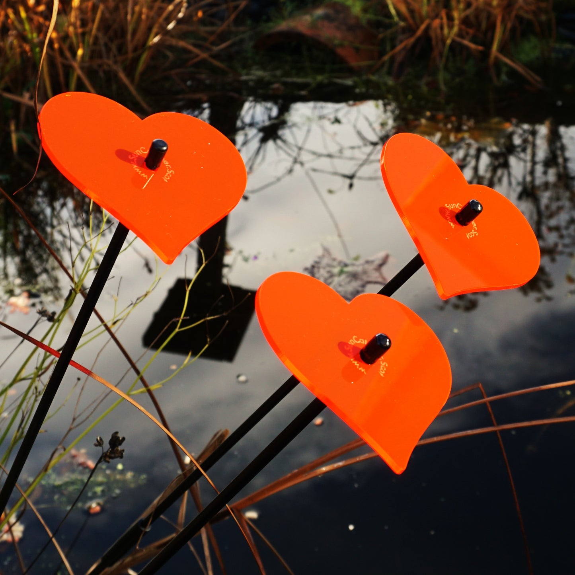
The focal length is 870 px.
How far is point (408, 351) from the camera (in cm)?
40.8
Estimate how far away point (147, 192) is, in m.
0.399
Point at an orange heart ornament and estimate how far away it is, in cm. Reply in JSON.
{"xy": [125, 175], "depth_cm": 40.0}
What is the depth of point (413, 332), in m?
0.415
